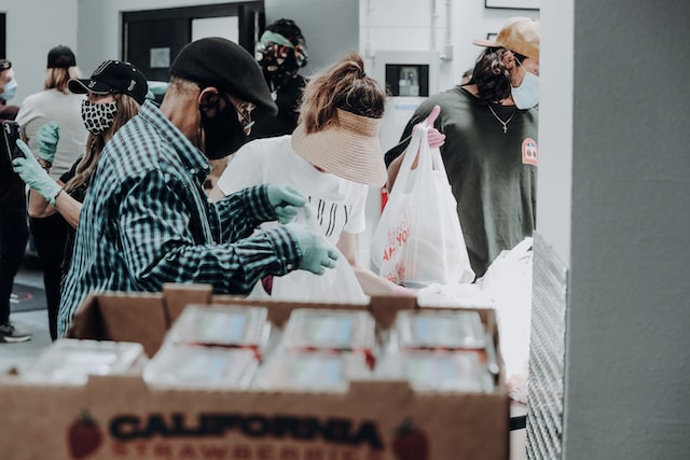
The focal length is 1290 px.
**What's the length of the vector from the teal rubber glove at [35, 175] to the black face mask at [222, 131]?
(A) 3.07 m
(B) 1.48 m
(C) 6.36 m
(D) 13.21 m**
B

**Guess the length of the plastic food container at [84, 361].
(A) 0.79 m
(B) 0.38 m
(C) 0.18 m**
C

**Tell me how long the teal rubber glove at [35, 175] is, end to end.
(A) 0.34 m
(B) 0.24 m**
B

